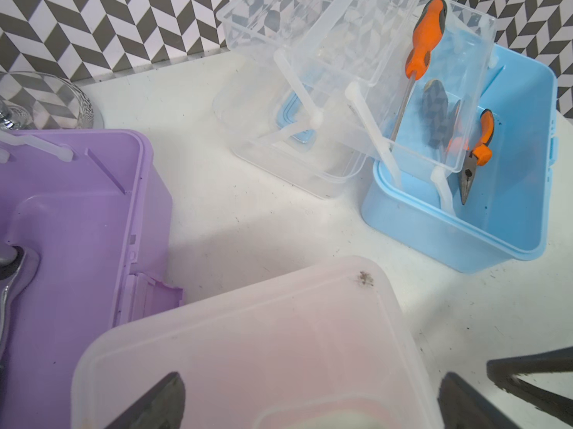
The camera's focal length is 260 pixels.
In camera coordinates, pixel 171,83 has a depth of 14.5in.
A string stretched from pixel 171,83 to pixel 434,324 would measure 16.7in.
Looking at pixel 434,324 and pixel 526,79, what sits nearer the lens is pixel 434,324.
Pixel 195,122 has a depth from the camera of 13.3in.
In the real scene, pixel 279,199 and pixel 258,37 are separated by 5.7in, point to point.
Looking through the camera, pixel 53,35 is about 12.7in away.
